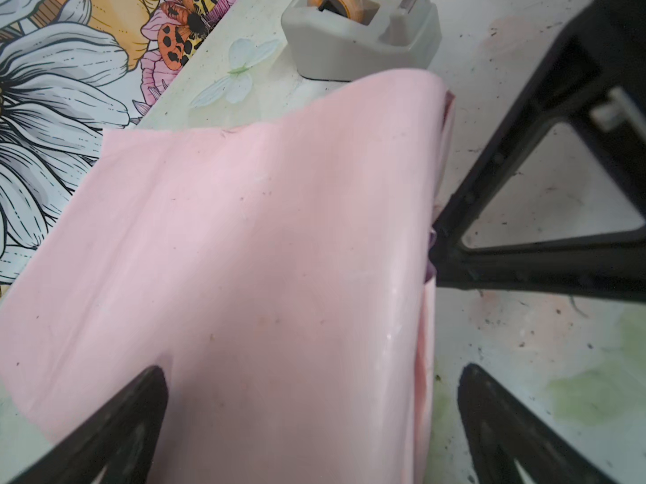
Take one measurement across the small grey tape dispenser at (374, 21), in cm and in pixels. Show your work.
Physical size ≈ 11.7 cm
Edge pixels: (285, 36), (437, 11)
Size in pixels = √((437 - 285)² + (36 - 11)²) = 154 px
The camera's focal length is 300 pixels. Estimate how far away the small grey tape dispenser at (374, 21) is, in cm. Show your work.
Depth = focal length × physical size / size in pixels = 300 × 11.7 / 154 = 22.8 cm
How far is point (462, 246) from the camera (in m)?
0.108
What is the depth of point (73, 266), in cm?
16.2
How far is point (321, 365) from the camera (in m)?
0.080
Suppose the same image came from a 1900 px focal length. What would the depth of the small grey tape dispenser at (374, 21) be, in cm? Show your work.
Depth = focal length × physical size / size in pixels = 1900 × 11.7 / 154 = 144.4 cm
